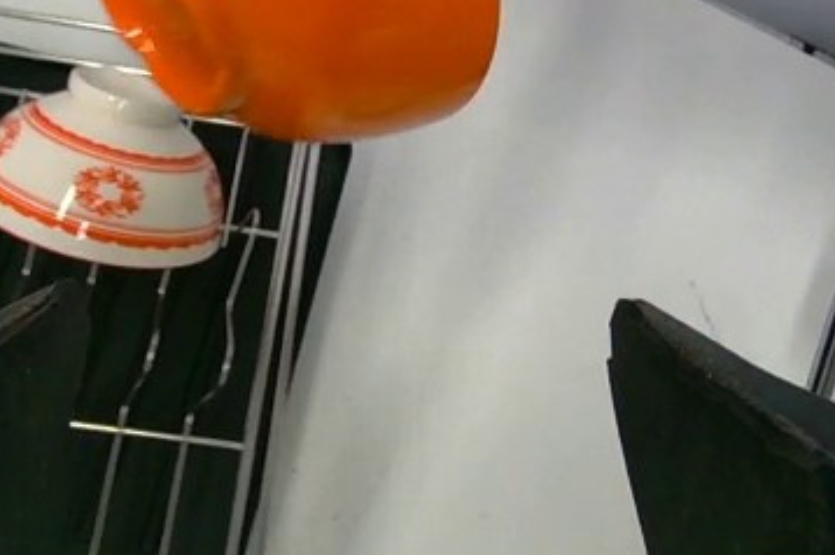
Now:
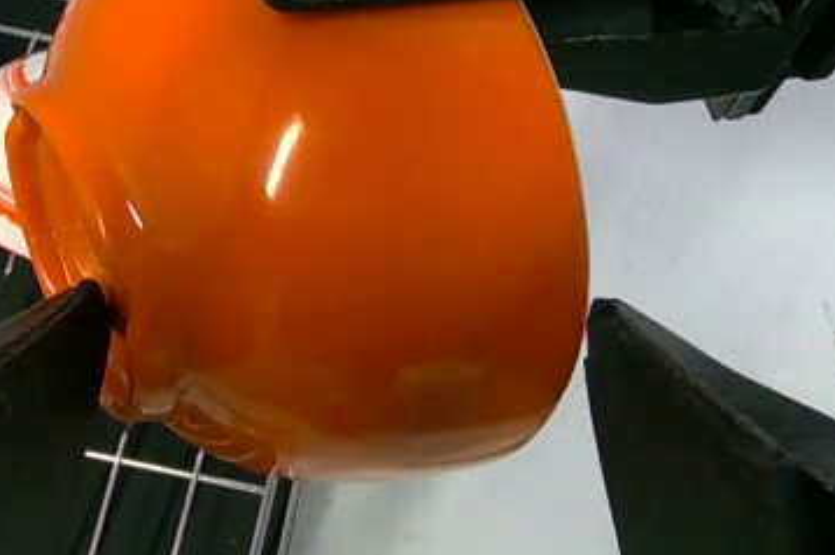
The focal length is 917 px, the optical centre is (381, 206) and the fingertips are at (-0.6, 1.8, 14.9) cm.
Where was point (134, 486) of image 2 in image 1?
[132, 452]
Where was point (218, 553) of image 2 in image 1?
[207, 506]
